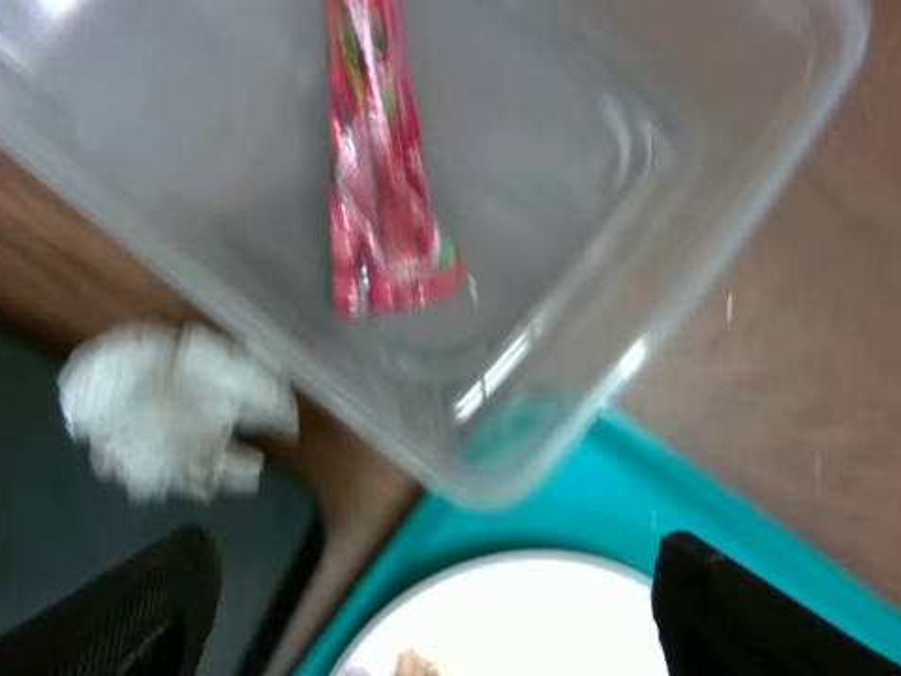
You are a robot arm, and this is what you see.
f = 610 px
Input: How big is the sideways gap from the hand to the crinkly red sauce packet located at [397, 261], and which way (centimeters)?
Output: 1.6 cm to the left
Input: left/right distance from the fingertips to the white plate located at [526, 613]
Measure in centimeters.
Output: 3.7 cm to the right
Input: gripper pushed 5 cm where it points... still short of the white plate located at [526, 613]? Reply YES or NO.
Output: YES
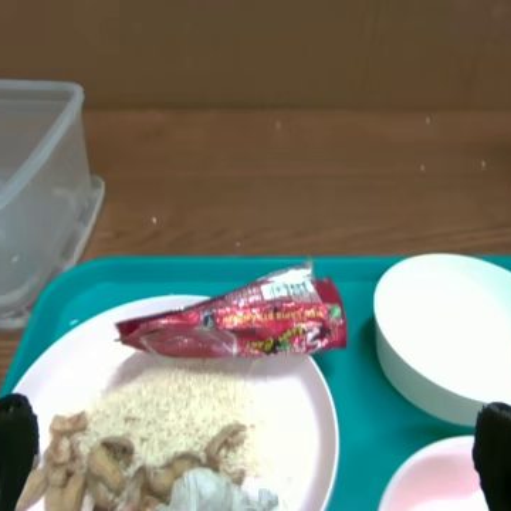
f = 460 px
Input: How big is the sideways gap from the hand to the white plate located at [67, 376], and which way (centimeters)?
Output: 11.7 cm to the left
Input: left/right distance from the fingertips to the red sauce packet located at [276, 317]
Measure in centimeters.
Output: 1.2 cm to the right
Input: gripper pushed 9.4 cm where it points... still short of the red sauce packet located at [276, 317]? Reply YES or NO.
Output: YES
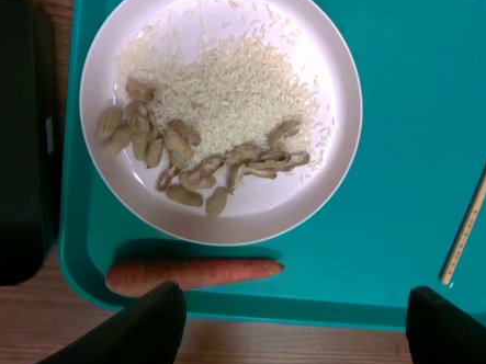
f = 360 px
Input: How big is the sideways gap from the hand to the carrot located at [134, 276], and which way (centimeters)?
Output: 11.6 cm to the left
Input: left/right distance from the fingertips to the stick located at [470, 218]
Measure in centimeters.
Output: 15.2 cm to the right
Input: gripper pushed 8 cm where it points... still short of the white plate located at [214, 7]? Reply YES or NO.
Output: YES
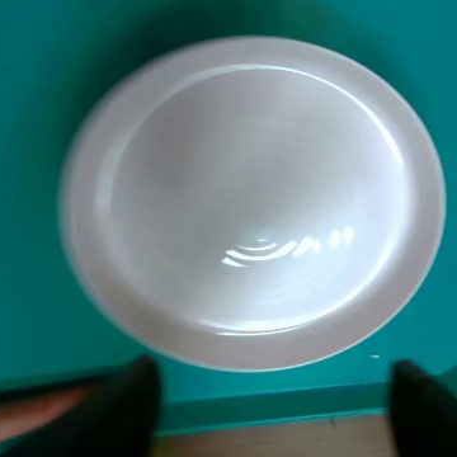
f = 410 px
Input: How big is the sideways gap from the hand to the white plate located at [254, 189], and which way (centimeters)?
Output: 1.1 cm to the left
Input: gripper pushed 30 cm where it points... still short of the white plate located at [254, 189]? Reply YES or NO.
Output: NO
